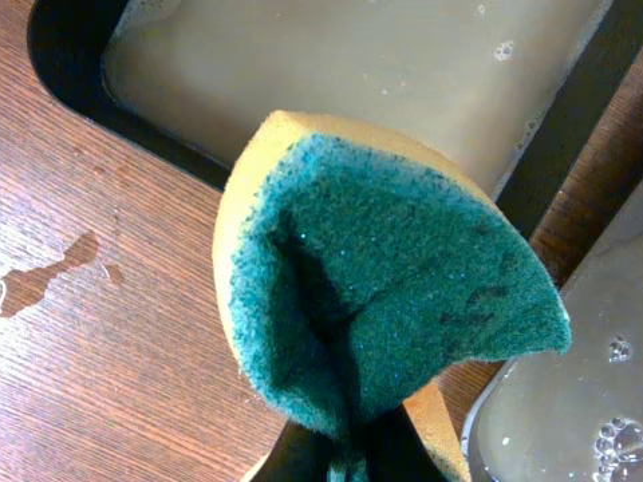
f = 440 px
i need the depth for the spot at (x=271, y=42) 7 in.
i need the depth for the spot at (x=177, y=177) 8 in.
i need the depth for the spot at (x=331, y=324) 3 in.
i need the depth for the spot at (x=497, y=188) 8 in.
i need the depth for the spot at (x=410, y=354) 3 in.
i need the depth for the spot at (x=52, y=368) 8 in.
